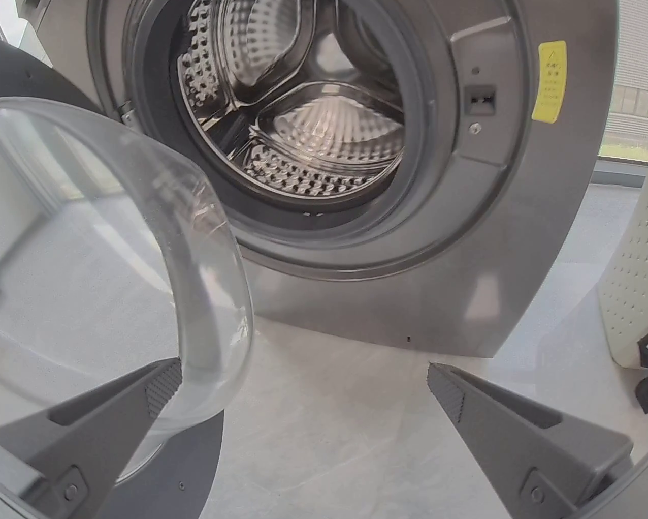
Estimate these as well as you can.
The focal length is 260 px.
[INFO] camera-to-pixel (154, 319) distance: 28.5 inches
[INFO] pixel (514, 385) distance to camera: 15.7 inches
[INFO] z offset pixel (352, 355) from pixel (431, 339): 4.5 inches
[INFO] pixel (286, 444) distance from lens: 17.2 inches
